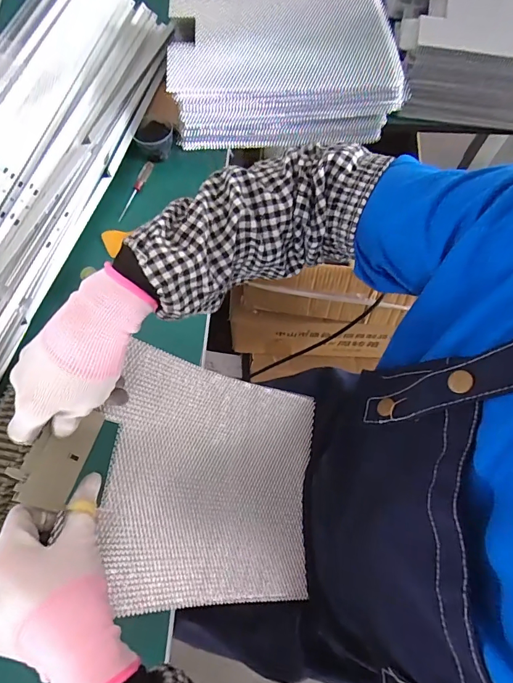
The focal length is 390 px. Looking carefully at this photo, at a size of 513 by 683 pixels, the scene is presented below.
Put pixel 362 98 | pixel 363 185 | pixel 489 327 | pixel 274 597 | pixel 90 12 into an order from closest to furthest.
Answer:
pixel 489 327 < pixel 363 185 < pixel 274 597 < pixel 362 98 < pixel 90 12

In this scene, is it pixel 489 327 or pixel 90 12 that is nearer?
pixel 489 327

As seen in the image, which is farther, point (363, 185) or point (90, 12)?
point (90, 12)

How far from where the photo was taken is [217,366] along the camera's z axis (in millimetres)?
1154

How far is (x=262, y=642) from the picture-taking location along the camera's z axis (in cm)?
48.9

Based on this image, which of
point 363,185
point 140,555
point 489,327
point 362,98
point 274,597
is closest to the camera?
point 489,327

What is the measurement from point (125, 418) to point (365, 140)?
0.58m

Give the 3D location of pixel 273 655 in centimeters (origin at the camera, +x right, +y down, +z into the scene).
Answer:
(1.9, 37.5, 48.2)

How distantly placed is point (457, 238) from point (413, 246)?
0.04 metres

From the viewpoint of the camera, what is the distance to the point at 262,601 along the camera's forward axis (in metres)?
0.48

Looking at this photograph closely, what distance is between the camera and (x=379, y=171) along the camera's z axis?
307mm

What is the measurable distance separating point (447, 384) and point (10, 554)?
0.33 meters

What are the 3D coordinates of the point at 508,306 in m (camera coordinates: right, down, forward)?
(0.149, -0.021, 0.234)

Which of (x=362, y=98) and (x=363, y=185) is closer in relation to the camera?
(x=363, y=185)

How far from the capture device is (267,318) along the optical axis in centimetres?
82.0

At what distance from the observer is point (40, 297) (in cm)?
49.1

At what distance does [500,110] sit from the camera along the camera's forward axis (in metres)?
0.59

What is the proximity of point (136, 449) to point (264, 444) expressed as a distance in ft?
0.63

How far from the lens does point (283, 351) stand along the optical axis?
993mm

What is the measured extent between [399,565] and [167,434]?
260 mm

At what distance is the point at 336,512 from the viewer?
479mm

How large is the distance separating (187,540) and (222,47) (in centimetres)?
65.4

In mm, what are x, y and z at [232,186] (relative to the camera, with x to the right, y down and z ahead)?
(-19, -124, 306)
